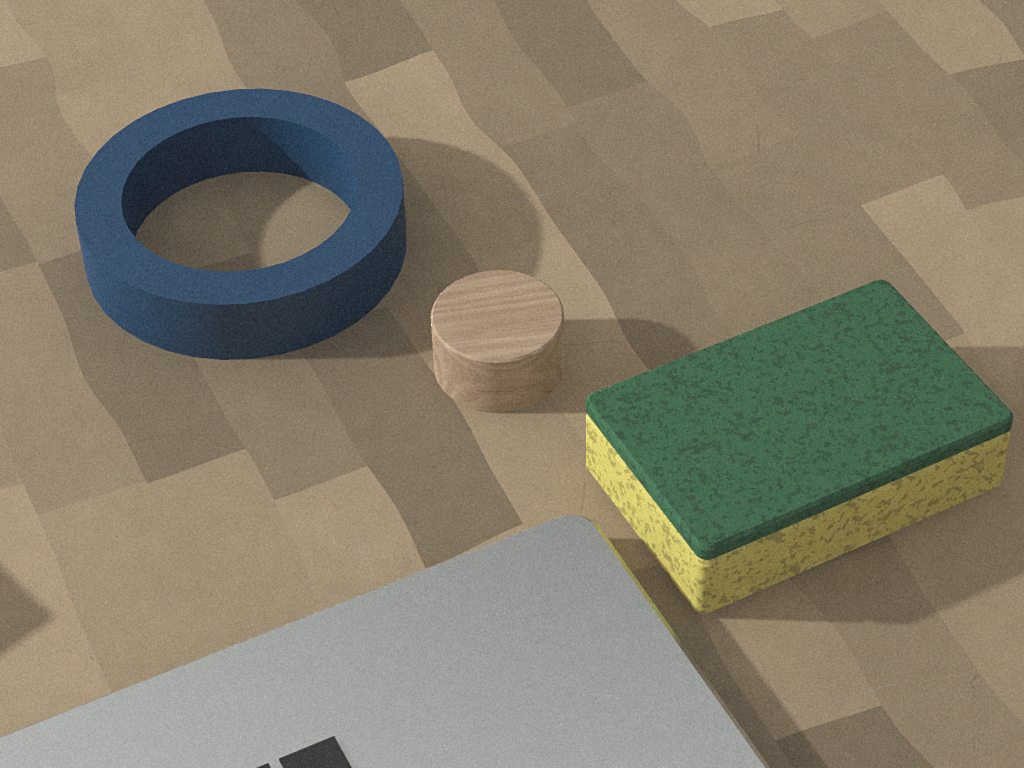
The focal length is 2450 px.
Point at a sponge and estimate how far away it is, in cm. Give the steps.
Position in the image: (795, 443)
Edges: (623, 514), (966, 364)
Apparent size = √((966 - 623)² + (514 - 364)²) = 374 px
Actual size ≈ 11.0 cm
Depth = focal length · actual size / apparent size = 2450 · 11.0 / 374 = 72.1 cm
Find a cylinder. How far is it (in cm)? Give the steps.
Position in the image: (498, 340)
Edges: (495, 270), (500, 411)
Apparent size = √((500 - 495)² + (411 - 270)²) = 141 px
Actual size ≈ 4.6 cm
Depth = focal length · actual size / apparent size = 2450 · 4.6 / 141 = 79.9 cm
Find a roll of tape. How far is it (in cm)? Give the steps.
Position in the image: (252, 297)
Edges: (81, 247), (403, 201)
Apparent size = √((403 - 81)² + (247 - 201)²) = 325 px
Actual size ≈ 10.3 cm
Depth = focal length · actual size / apparent size = 2450 · 10.3 / 325 = 77.6 cm
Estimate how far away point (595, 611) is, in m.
0.681
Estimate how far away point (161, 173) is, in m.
0.818
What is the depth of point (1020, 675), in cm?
67.7
